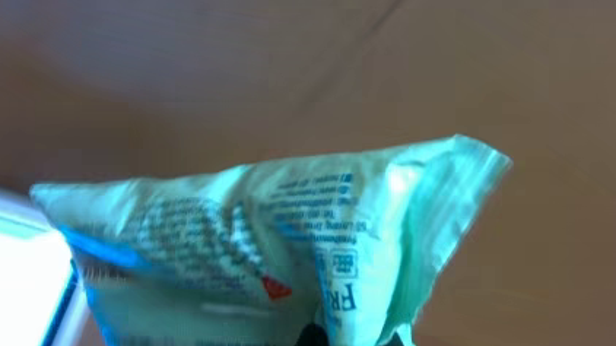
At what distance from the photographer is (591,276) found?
371mm

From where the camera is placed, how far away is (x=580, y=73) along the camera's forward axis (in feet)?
0.743

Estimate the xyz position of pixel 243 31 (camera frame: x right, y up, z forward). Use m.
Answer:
(-0.029, 0.064, 0.220)

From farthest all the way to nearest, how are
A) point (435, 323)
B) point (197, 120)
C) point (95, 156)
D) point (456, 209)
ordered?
point (435, 323) → point (95, 156) → point (197, 120) → point (456, 209)

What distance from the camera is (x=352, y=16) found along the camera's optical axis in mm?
210

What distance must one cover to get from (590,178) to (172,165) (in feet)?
0.847

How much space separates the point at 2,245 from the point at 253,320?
0.168 meters

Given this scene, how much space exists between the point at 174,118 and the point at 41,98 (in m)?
0.066

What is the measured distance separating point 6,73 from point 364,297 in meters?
0.238

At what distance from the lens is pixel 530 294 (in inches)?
15.43

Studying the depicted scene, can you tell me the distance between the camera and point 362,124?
0.257m

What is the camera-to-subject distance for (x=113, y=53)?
0.234m

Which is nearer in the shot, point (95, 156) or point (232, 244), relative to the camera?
point (232, 244)

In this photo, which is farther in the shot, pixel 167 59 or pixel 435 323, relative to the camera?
pixel 435 323

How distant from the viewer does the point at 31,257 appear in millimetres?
225

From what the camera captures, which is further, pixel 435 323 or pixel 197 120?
pixel 435 323

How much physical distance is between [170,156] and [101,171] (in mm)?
46

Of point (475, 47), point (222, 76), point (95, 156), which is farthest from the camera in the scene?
point (95, 156)

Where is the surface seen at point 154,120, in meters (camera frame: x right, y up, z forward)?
(-0.081, 0.028, 0.264)

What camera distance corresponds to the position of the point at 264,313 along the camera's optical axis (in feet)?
0.337

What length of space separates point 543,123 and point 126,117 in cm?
22.7

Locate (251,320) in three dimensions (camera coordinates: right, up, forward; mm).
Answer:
(-12, -32, 104)

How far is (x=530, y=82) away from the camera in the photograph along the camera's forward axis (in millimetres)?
231
